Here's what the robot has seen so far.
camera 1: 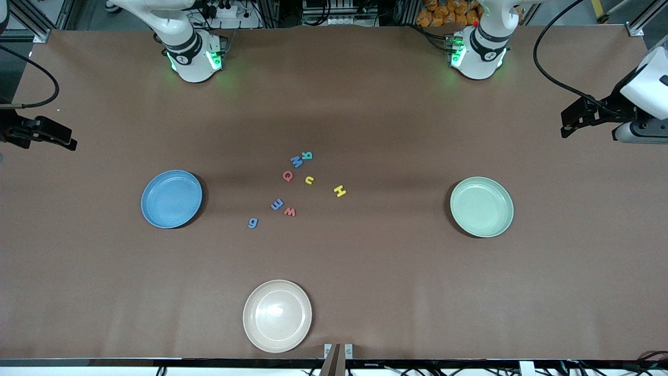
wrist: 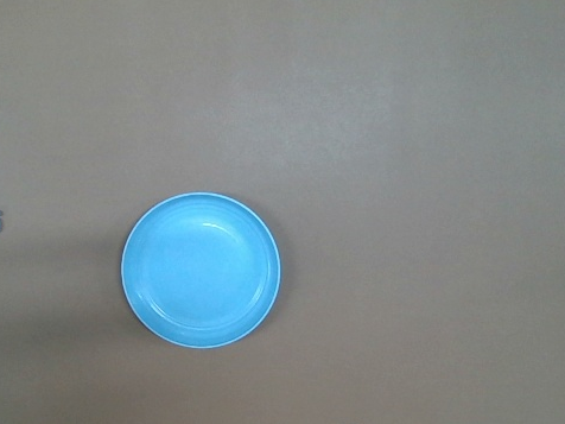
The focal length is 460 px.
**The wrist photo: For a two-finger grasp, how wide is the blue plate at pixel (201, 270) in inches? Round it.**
Probably around 8 in.

